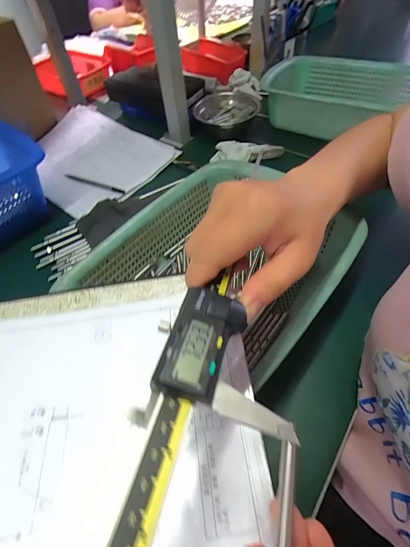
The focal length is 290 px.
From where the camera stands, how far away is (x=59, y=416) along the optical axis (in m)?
0.201

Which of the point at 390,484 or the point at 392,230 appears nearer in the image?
the point at 390,484

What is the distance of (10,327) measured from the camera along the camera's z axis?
24.1cm

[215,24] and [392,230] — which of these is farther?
[215,24]

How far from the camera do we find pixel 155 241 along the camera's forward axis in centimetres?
37.3

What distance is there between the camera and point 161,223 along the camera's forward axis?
1.211ft

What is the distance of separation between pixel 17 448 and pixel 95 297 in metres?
0.118

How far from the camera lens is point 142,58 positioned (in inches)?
26.37

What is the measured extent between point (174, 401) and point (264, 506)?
0.314 ft

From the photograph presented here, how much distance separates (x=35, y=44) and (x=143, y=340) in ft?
3.438

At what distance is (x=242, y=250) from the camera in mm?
169

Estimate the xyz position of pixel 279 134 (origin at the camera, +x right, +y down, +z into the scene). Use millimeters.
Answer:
(141, -262, 552)

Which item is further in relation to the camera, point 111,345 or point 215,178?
point 215,178

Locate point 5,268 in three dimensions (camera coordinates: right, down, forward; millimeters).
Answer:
(-279, -8, 410)

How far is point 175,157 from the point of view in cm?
53.3

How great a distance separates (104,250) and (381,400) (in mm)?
295

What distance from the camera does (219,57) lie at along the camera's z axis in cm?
71.2

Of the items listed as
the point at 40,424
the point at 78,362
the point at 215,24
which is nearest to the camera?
the point at 40,424

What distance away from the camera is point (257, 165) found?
363mm

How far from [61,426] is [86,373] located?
36 millimetres

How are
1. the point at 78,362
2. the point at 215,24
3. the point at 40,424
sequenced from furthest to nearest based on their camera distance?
the point at 215,24 → the point at 78,362 → the point at 40,424

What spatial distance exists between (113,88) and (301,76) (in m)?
0.384

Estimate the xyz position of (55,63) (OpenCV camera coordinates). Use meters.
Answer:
(-0.300, -0.421, 0.588)
